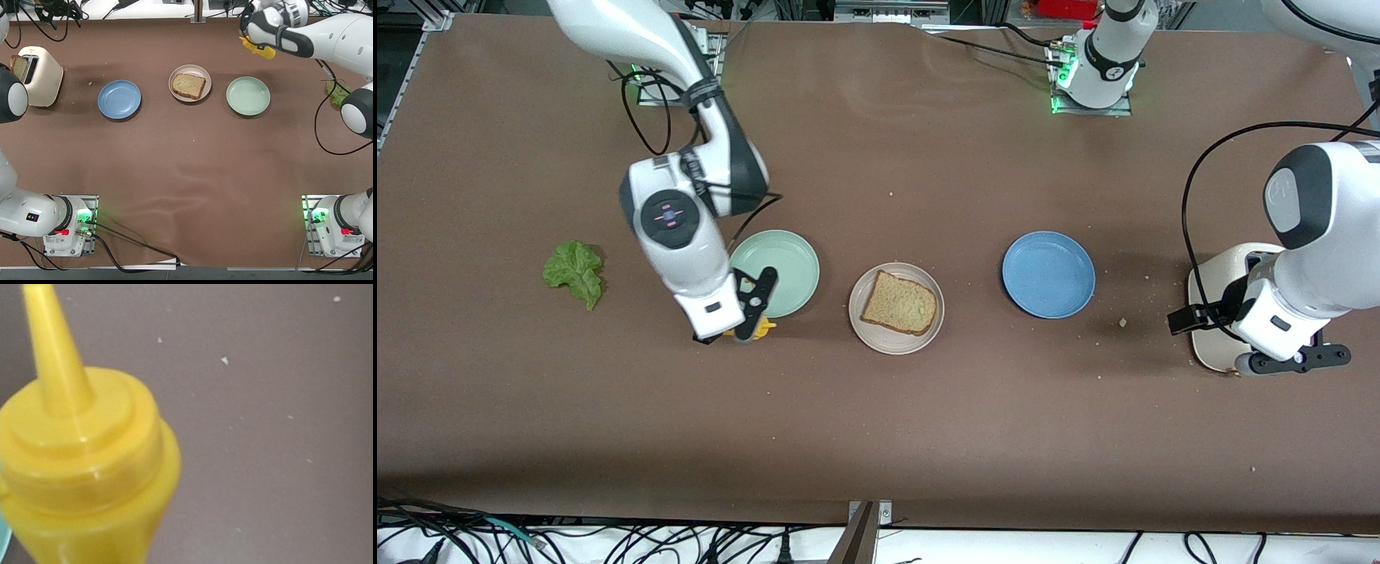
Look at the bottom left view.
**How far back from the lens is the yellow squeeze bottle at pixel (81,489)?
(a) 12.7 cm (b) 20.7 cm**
(a) 12.7 cm

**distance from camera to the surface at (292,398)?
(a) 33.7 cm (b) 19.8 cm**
(a) 33.7 cm

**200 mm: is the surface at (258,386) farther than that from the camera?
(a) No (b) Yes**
(b) Yes

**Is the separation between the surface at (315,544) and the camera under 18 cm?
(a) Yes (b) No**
(b) No

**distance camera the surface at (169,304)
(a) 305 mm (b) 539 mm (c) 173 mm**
(a) 305 mm

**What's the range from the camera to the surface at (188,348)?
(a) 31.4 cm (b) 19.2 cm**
(a) 31.4 cm

